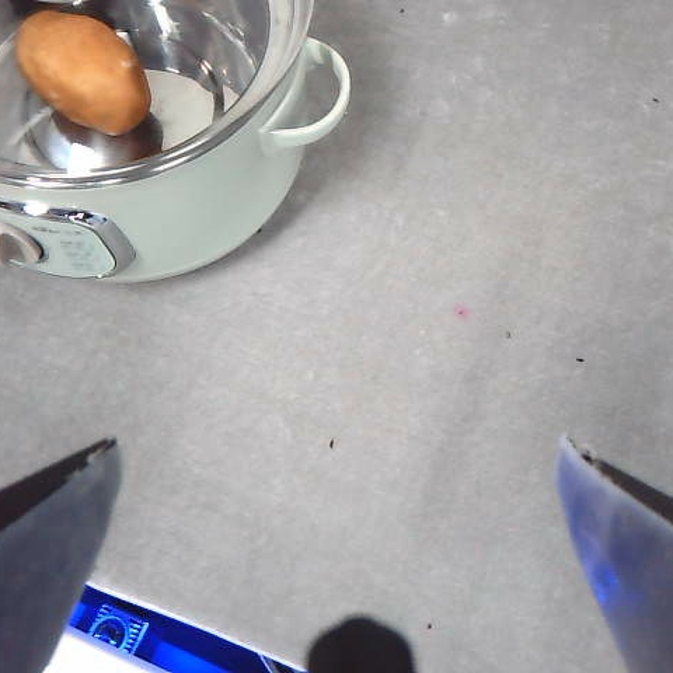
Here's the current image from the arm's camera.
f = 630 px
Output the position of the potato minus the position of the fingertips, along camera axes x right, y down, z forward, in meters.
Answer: (-0.161, -0.185, 0.240)
